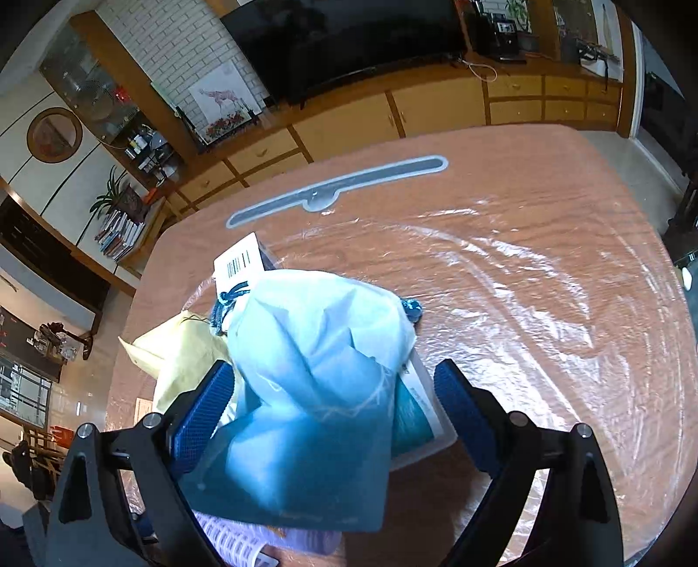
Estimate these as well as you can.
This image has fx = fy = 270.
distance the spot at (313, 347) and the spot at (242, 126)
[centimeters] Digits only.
187.7
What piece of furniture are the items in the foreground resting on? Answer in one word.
Table
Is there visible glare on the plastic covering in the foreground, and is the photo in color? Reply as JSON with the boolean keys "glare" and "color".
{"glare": true, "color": true}
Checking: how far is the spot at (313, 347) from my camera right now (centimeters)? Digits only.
11.5
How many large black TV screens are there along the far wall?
Just one
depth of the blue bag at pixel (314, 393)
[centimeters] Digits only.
10.2
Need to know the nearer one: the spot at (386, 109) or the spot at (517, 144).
spot at (517, 144)
